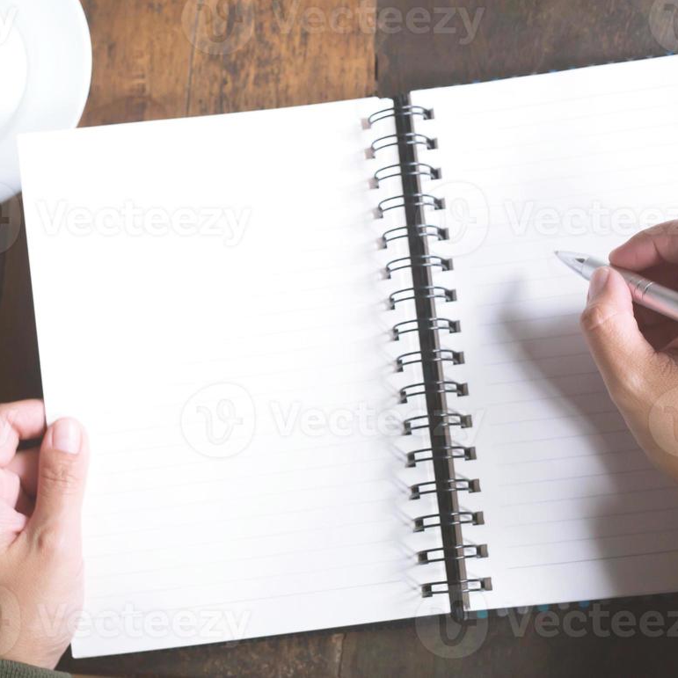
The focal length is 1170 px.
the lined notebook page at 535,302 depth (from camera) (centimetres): 53.9
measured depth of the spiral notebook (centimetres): 54.2
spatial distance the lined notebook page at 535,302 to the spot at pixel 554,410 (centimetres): 4.9
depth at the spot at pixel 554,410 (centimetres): 53.2
